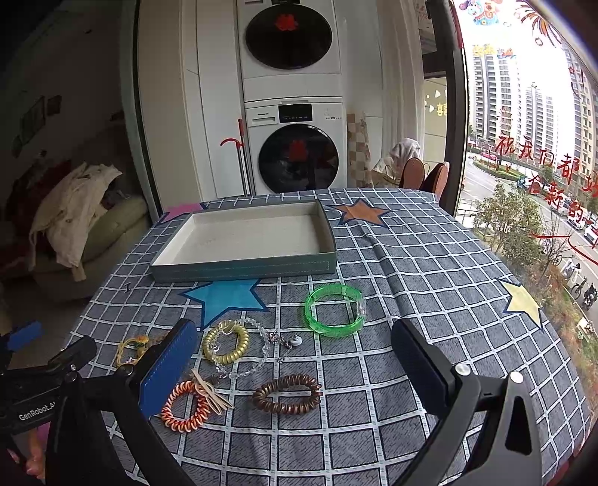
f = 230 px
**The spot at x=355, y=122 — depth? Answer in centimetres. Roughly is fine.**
126 centimetres

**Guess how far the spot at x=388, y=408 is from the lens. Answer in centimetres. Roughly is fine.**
16 centimetres

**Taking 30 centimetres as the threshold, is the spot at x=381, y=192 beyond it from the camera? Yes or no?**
yes

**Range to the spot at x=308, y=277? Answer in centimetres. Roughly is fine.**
32 centimetres

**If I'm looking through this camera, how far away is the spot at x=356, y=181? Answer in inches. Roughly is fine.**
58 inches

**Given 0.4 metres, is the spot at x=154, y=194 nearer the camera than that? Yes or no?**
no

